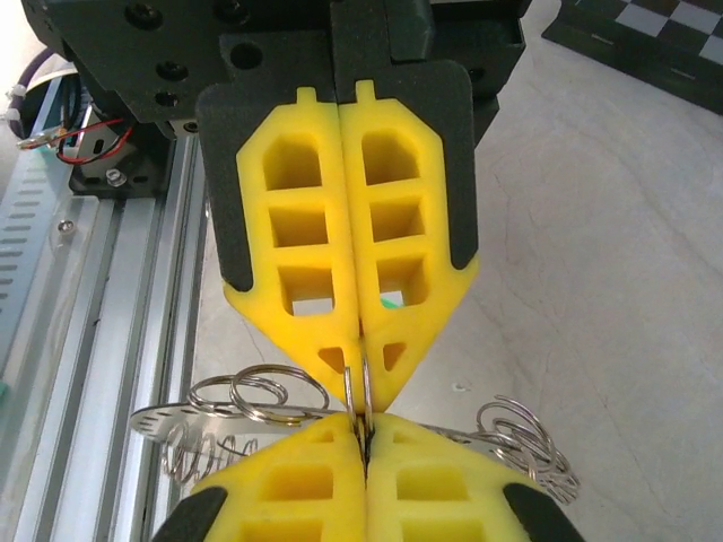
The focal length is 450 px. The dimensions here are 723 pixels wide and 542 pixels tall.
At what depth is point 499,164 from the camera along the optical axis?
37.2cm

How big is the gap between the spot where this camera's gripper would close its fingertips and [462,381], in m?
0.198

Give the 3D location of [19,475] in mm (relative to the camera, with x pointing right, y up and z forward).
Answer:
(-181, -110, 237)

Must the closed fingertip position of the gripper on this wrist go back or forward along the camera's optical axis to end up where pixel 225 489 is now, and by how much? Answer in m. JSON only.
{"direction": "back", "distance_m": 0.029}

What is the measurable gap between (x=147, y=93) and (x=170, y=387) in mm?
209

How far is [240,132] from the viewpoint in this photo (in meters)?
0.080

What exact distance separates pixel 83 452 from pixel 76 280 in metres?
0.113

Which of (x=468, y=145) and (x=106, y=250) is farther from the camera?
(x=106, y=250)

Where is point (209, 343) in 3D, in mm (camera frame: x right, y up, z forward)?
(-92, -45, 279)

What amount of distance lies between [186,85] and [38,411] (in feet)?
0.799

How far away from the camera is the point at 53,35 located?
11.04 inches

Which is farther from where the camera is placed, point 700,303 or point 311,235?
point 700,303

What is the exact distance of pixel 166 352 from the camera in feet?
0.909

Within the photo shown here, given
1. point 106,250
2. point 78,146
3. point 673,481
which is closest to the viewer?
point 673,481

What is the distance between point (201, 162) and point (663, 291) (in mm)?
364

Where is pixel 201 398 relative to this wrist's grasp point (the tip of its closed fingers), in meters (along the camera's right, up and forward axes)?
(-0.092, -0.039, 0.167)

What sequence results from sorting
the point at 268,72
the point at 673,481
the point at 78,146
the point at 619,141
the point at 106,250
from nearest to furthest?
the point at 268,72, the point at 673,481, the point at 106,250, the point at 78,146, the point at 619,141

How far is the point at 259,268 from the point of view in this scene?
8.3cm

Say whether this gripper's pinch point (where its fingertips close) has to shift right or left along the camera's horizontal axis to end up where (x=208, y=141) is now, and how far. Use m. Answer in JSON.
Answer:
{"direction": "left", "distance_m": 0.028}

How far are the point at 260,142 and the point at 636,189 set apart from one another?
1.257ft

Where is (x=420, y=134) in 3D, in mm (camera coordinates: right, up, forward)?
(12, 26, 84)

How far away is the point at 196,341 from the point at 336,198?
0.743 ft

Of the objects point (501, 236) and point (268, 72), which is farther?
point (501, 236)

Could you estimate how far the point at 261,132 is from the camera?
80mm

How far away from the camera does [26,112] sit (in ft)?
1.214

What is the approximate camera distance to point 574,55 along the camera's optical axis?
0.454m

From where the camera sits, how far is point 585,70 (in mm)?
443
